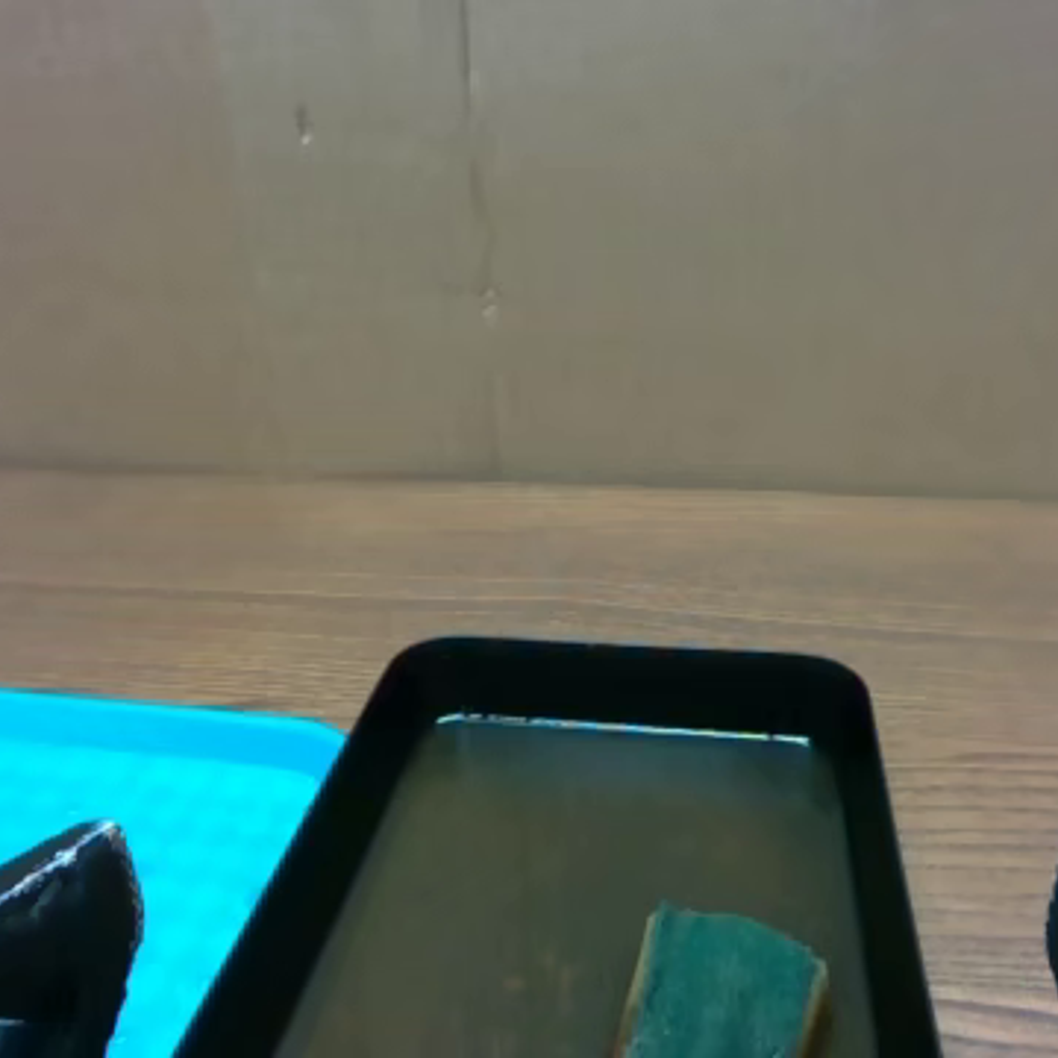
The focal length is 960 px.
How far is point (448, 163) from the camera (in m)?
0.554
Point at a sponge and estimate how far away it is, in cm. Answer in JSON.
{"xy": [721, 985], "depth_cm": 25.2}
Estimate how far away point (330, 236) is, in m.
0.583
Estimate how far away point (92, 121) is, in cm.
57.0
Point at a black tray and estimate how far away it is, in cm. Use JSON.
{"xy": [536, 677], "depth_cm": 39.1}
